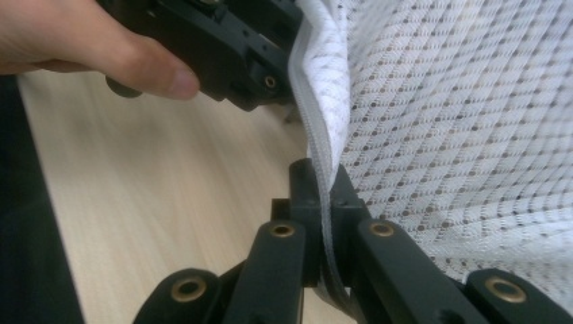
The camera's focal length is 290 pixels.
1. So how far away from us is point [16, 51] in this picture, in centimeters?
The depth is 11.0cm.
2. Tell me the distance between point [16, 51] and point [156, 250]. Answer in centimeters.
I get 12.4cm.
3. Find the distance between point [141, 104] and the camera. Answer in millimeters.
That's 216mm.
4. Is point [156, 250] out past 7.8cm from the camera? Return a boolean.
True
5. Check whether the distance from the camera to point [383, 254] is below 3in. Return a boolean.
True
